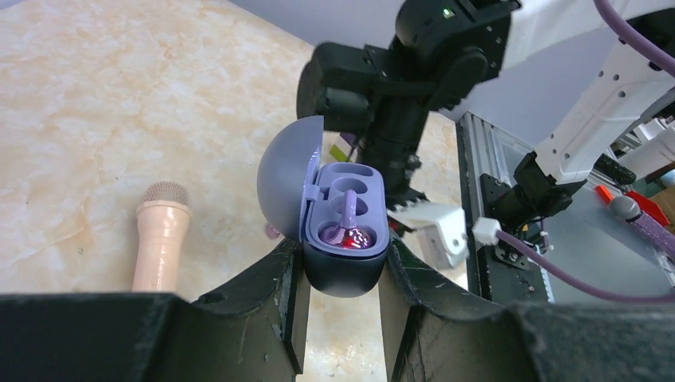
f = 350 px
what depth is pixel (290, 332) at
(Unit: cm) 9.9 centimeters
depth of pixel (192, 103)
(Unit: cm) 47.3 centimeters
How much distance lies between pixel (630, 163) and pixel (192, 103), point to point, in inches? 46.4 inches
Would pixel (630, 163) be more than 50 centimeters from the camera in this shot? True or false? true
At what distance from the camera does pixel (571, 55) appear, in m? 0.702 meters
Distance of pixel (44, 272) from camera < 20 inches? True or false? true
